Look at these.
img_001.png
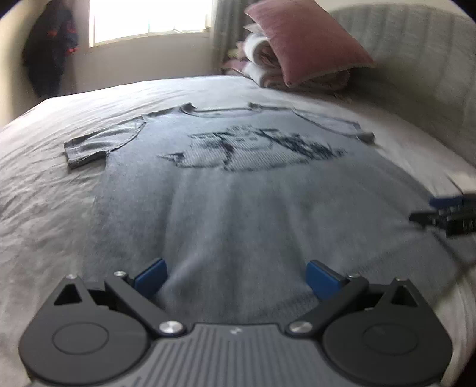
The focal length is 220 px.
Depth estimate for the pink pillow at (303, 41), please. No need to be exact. 26 inches
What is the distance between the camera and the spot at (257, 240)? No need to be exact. 6 inches
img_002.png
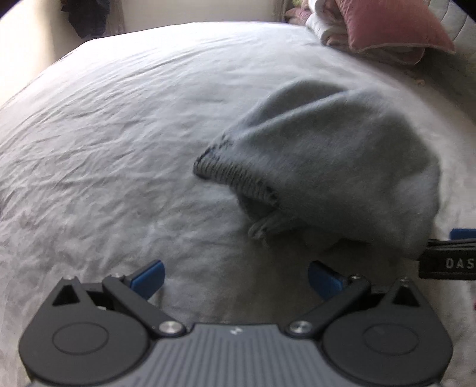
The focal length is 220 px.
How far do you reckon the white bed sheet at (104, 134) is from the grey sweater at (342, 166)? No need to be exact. 11 inches
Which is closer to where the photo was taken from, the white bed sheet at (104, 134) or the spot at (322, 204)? The spot at (322, 204)
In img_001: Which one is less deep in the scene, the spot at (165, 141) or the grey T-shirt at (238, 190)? The grey T-shirt at (238, 190)
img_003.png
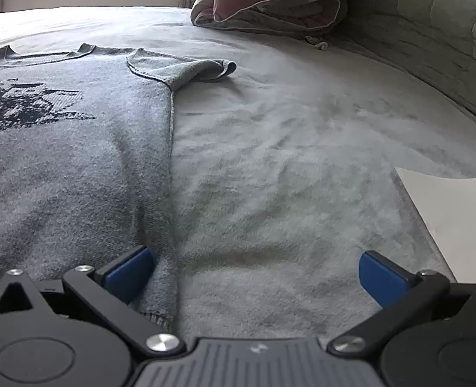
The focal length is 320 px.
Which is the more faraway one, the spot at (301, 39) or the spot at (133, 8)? The spot at (133, 8)
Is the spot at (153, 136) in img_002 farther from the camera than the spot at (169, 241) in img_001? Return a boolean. True
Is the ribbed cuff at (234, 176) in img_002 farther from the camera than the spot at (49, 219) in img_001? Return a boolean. False
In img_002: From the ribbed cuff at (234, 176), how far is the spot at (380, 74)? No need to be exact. 26 inches
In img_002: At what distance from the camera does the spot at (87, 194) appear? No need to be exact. 7 inches
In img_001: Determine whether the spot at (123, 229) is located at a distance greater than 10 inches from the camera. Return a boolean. False
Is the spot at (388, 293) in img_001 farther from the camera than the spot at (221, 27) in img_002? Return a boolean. False
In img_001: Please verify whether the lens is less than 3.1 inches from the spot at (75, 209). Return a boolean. False
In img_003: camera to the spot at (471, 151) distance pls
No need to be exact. 13 inches
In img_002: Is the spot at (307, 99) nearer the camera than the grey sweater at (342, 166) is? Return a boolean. False
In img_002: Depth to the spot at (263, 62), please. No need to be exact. 16 inches
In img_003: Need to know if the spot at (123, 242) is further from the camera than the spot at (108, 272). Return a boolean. True
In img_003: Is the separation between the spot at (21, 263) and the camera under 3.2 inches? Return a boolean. False
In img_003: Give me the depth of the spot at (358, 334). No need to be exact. 2 inches
